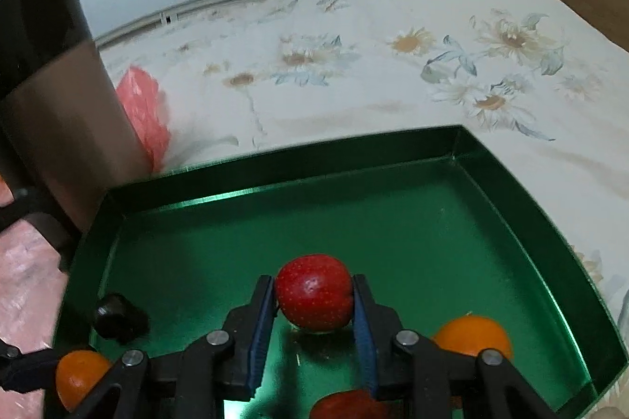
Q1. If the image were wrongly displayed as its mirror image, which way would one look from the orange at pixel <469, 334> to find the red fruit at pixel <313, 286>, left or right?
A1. Right

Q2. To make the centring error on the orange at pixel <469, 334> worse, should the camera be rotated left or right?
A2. Left

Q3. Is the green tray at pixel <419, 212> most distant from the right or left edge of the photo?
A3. Left

